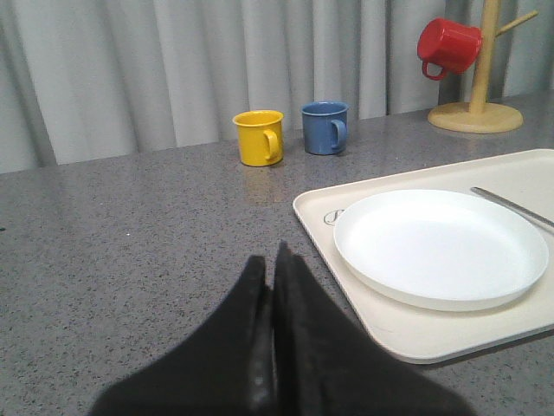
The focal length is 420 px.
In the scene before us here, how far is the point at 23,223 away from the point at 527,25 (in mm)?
911

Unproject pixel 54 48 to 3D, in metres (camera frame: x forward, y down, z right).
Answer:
(0.644, -0.210, -0.335)

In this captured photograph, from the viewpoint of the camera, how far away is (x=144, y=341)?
1.099 feet

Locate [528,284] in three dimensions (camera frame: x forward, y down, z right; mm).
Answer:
(333, 74, 195)

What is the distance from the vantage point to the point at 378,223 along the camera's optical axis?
45.7 cm

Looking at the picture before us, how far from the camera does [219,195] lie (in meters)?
0.565

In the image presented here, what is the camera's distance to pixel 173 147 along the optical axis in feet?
2.491

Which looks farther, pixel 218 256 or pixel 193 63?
pixel 193 63

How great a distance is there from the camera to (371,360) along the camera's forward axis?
0.068 m

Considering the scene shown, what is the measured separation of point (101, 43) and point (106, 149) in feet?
0.564

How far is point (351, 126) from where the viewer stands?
781mm

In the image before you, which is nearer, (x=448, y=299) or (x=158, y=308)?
(x=448, y=299)

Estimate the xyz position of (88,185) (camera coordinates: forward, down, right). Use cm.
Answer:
(62.7, -0.4, -27.8)

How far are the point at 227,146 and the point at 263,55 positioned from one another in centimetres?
16.6

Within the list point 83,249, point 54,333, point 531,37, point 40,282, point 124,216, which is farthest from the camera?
point 531,37

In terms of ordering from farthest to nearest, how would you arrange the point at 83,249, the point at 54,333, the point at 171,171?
the point at 171,171
the point at 83,249
the point at 54,333

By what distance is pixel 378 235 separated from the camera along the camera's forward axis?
43.7 cm

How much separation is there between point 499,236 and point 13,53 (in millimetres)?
707

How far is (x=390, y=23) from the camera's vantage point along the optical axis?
773mm

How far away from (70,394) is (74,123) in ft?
1.667

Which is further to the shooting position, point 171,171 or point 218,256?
point 171,171

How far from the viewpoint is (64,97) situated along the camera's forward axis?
26.62 inches

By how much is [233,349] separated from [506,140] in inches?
27.24
